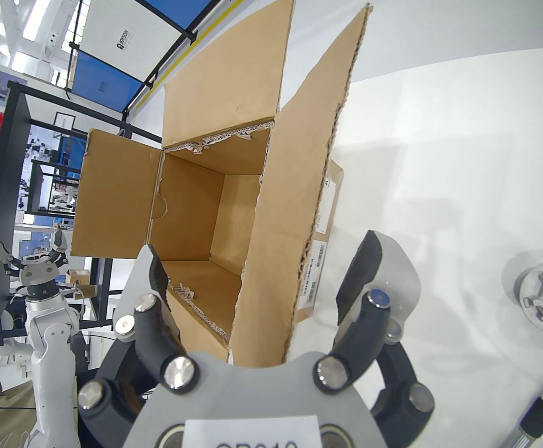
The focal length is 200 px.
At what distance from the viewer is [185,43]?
2296 mm

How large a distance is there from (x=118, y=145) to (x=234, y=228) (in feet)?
0.88

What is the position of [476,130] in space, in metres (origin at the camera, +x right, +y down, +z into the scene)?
(0.240, -0.111, 0.203)

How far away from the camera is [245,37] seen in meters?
0.23

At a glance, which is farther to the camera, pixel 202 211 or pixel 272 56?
pixel 202 211

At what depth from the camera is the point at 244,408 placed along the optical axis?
0.06 metres

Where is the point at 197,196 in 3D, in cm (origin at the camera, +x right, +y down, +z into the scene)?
(-14.6, -7.2, 46.9)

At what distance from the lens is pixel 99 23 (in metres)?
2.00

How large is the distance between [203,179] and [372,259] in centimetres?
44.2

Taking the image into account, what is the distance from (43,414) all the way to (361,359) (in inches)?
27.76

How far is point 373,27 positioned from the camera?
0.89 m

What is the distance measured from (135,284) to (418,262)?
0.28 metres

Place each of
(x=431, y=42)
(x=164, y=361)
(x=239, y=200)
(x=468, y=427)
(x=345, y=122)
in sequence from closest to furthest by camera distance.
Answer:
1. (x=164, y=361)
2. (x=468, y=427)
3. (x=345, y=122)
4. (x=239, y=200)
5. (x=431, y=42)

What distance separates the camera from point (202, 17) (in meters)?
1.97

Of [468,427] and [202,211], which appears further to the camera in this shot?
[202,211]

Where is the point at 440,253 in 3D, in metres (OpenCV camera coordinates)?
(0.204, 0.027, 0.222)

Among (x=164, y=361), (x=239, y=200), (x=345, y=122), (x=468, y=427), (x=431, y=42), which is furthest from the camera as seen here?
(x=431, y=42)

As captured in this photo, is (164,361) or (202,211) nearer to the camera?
(164,361)

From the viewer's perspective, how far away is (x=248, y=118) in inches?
8.81

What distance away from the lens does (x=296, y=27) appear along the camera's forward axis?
122.4 cm

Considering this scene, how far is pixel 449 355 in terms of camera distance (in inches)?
8.20

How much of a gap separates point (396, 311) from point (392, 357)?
0.053 feet

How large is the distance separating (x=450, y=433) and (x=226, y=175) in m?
0.55
